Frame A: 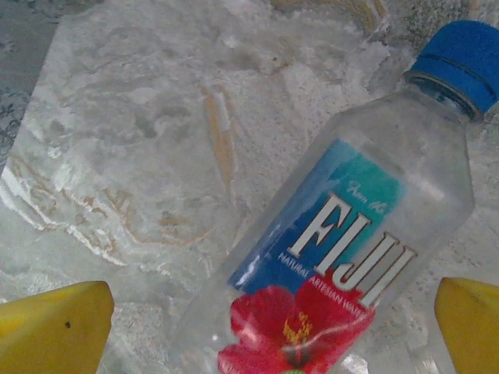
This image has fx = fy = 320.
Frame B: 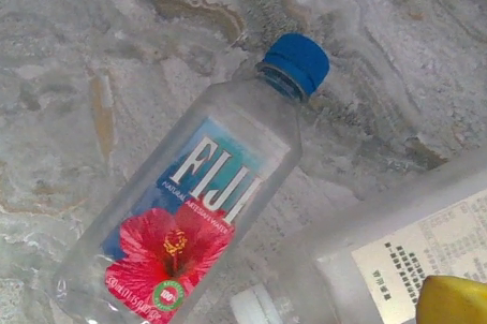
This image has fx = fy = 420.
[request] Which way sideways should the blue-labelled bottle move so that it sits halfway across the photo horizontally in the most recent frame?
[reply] right
